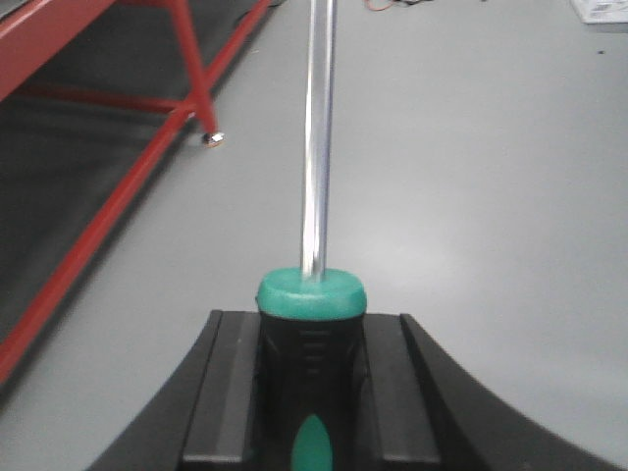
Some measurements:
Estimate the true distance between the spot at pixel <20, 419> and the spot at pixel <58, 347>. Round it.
Close to 19 centimetres.
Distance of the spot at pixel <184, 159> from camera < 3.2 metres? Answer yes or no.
yes
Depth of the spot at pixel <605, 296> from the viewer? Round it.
The depth is 131 centimetres.
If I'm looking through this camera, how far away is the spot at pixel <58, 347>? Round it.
About 132 centimetres from the camera.
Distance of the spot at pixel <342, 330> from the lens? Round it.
Around 11 centimetres.
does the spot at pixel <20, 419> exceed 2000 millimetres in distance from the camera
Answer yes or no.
no
